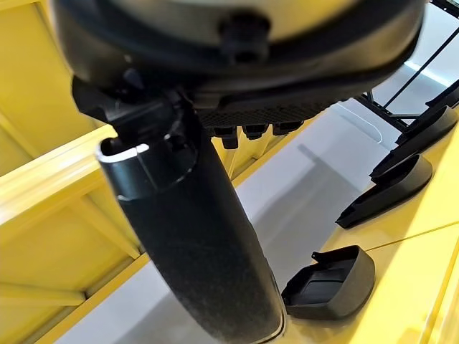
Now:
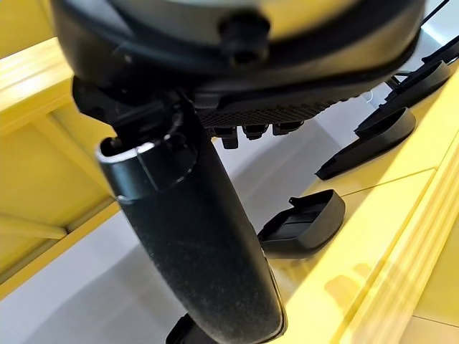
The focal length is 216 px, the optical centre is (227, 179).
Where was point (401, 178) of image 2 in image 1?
[429, 232]
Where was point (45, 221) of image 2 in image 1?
[66, 287]
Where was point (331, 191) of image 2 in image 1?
[356, 248]
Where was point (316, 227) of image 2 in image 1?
[346, 291]
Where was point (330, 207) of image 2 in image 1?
[359, 266]
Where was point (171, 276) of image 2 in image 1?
on the gripper
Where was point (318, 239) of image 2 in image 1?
[351, 305]
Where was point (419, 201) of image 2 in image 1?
[453, 261]
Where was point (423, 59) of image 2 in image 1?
[427, 103]
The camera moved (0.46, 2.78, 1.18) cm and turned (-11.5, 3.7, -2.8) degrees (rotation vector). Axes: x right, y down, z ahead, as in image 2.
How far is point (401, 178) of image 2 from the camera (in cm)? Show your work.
Match in image 1: (429, 232)
Lens distortion: small
Without the rotation = (429, 232) rotated by (11.5, -3.7, 2.8) degrees = (397, 195)
Disparity in y = 195 - 178 = 17 px
Pixels from centre = 195 - 179 = 16 px
Depth = (focal length · move down - pixels from centre · move ahead) / disparity = (216 · 2.78 - 16 · 1.18) / 17 = (600.48 - 18.88) / 17 = 581.6 / 17 = 34.2 cm
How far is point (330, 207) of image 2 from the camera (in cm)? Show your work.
Match in image 1: (359, 266)
Lens distortion: small
Without the rotation = (359, 266) rotated by (11.5, -3.7, 2.8) degrees = (331, 222)
Disparity in y = 222 - 207 = 15 px
Pixels from centre = 222 - 179 = 43 px
Depth = (focal length · move down - pixels from centre · move ahead) / disparity = (216 · 2.78 - 43 · 1.18) / 15 = (600.48 - 50.74) / 15 = 549.74 / 15 = 36.6 cm
